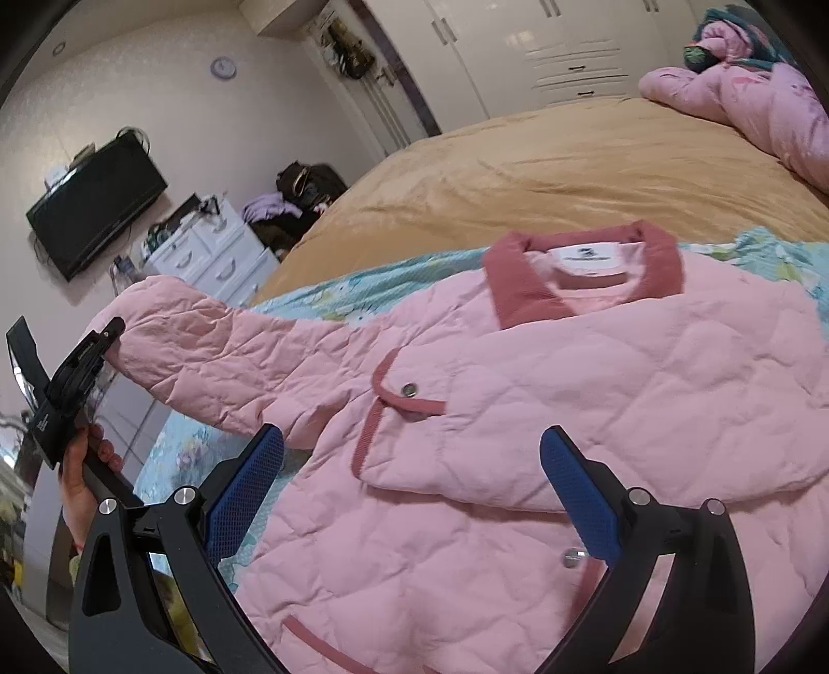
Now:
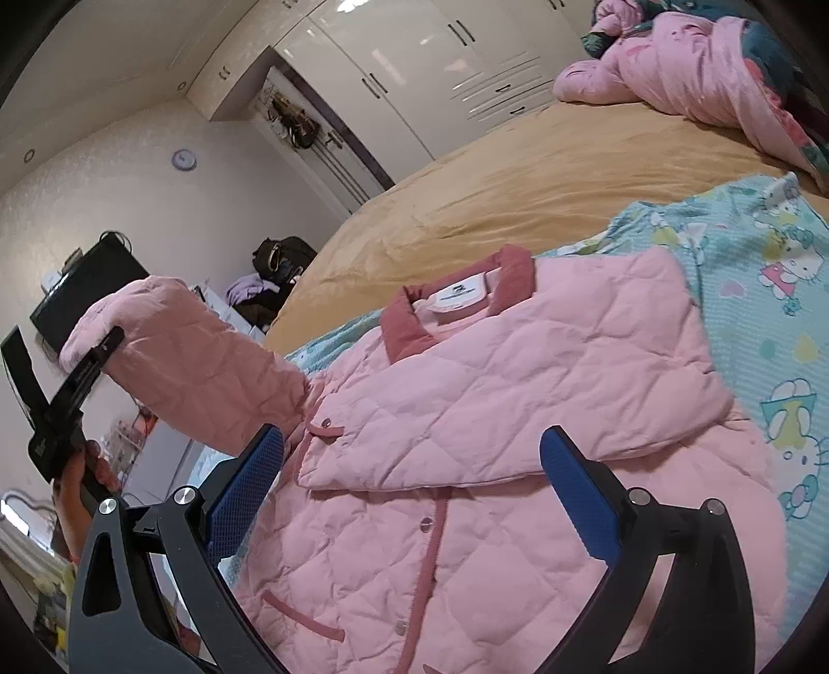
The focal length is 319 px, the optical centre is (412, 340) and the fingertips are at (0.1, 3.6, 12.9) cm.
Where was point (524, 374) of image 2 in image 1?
[710, 381]
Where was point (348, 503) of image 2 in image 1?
[443, 517]
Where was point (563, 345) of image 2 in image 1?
[743, 358]
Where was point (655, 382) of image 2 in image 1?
[808, 418]
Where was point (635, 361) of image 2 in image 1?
[796, 393]
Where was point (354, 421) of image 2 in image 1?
[466, 398]
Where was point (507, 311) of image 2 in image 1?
[672, 298]
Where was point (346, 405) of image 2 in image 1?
[442, 369]
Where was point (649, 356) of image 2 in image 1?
[801, 391]
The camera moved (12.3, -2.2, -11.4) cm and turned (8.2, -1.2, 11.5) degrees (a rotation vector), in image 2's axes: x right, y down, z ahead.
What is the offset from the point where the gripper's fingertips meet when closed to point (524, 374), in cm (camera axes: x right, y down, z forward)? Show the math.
In image 1: (710, 381)
Lens distortion: too large to triangulate
Depth: about 24.5 cm
Right of the camera: about 9.1 cm
Down from the camera: about 2.7 cm
From the fingertips = (right, down, depth) - fingertips = (9.1, 2.7, 24.5) - (0.1, 3.6, 12.9) = (9.0, -0.9, 11.6) cm
Between the fingers? no
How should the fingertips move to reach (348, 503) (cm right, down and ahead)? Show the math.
In image 1: (443, 517)
Lens distortion: too large to triangulate
Depth: about 30.5 cm
Right of the camera: about -6.9 cm
Down from the camera: about 17.4 cm
From the fingertips = (right, down, depth) - fingertips = (-6.9, 17.4, 30.5) - (0.1, 3.6, 12.9) = (-7.0, 13.8, 17.6) cm
Between the fingers? no
